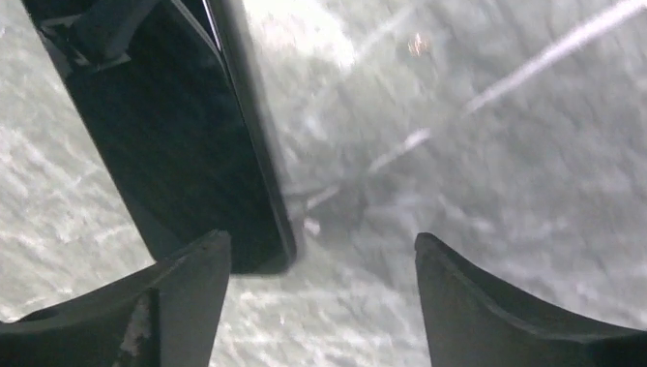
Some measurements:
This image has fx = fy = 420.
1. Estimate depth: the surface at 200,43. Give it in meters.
0.137 m
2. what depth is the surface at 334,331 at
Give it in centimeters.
19.8 cm
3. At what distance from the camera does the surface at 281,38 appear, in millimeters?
138 mm
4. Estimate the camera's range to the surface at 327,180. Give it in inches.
6.3 in
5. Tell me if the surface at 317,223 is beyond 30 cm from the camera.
Nope
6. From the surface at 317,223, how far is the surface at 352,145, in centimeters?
3.8 cm
